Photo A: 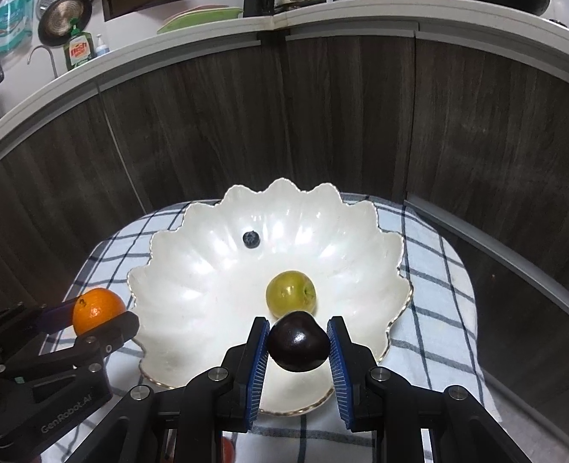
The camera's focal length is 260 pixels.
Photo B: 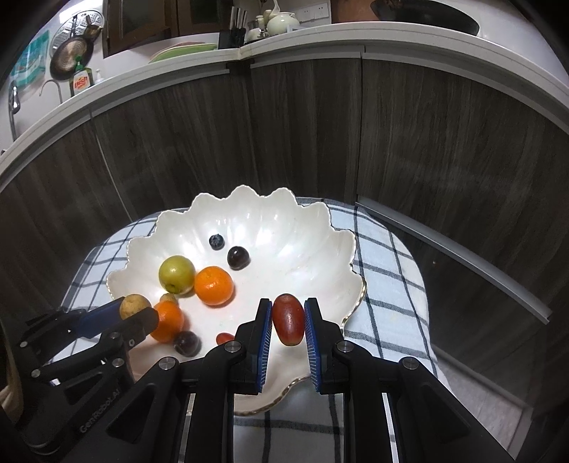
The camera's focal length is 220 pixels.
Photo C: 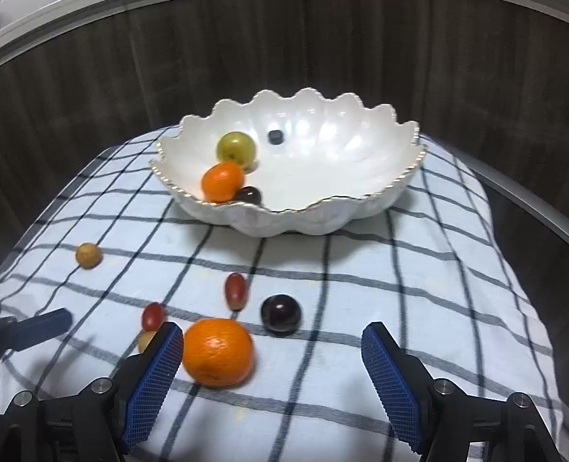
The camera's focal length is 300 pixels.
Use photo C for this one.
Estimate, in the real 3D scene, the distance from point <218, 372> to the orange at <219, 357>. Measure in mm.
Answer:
Just about 10 millimetres.
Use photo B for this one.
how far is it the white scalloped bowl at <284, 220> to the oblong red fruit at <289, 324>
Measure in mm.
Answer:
Roughly 196 millimetres in a straight line.
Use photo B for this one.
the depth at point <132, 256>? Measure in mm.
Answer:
Its depth is about 237 millimetres.
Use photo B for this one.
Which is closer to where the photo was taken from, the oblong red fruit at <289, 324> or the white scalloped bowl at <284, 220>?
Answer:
I'd say the oblong red fruit.
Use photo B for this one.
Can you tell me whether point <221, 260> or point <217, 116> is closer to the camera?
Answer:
That's point <221, 260>.
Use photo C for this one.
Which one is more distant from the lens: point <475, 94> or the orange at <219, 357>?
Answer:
Point <475, 94> is more distant.
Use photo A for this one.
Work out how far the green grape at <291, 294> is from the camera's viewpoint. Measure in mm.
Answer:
About 232 millimetres.
